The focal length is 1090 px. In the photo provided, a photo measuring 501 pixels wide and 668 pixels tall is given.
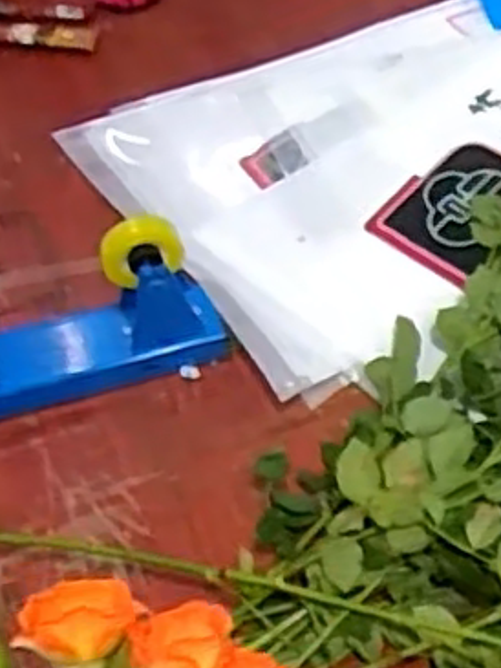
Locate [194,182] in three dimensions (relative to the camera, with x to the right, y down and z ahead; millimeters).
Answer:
(-50, -138, 1007)

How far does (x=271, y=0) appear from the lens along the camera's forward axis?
1.222m

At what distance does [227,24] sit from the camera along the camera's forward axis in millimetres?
1235

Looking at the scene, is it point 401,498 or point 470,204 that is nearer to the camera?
point 401,498

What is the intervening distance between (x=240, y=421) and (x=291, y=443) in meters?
0.043

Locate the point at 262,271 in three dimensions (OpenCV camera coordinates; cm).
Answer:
(1.0, -5.2, 91.8)

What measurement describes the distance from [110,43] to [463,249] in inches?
17.80

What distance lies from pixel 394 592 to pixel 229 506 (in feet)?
0.540

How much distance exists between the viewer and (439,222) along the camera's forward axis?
91.7 cm

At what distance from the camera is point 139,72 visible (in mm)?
1103

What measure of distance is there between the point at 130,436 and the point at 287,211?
0.806ft

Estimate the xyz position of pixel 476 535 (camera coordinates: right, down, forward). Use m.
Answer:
(0.143, 0.127, 0.680)

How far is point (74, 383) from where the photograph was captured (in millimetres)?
850

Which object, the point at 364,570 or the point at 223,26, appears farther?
the point at 223,26

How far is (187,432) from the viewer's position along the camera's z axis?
2.752 ft

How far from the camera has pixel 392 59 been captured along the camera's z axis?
1035 mm

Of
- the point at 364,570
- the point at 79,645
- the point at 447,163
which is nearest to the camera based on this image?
the point at 79,645

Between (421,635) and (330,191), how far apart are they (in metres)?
0.418

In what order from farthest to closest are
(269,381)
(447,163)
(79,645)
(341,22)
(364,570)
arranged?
(341,22) > (447,163) > (269,381) > (364,570) > (79,645)

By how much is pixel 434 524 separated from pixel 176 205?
16.72 inches

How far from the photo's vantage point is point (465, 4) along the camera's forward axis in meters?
1.067

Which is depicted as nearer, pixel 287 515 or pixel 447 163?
pixel 287 515

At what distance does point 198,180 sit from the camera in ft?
3.317
